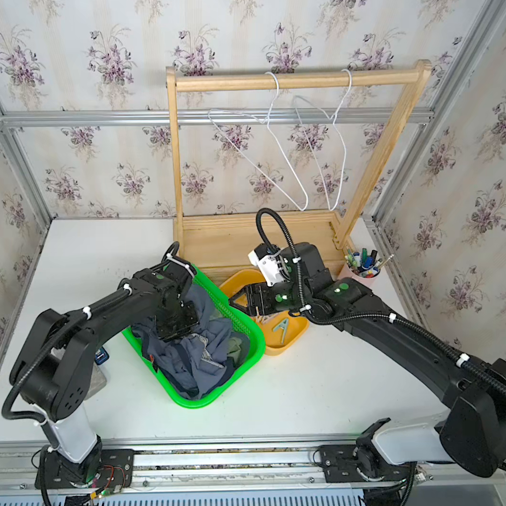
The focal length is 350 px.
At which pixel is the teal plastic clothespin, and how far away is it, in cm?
(283, 325), 95.4 cm
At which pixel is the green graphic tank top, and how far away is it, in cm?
(239, 342), 88.0 cm
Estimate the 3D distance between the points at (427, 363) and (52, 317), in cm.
51.2
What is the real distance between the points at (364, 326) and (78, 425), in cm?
48.4
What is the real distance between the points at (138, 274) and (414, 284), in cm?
91.0
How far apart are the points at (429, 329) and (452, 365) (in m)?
0.667
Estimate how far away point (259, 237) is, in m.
0.712
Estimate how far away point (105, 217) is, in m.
1.264
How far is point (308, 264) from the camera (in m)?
0.619
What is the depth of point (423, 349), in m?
0.477
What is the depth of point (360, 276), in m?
0.940
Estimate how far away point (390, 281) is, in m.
1.075
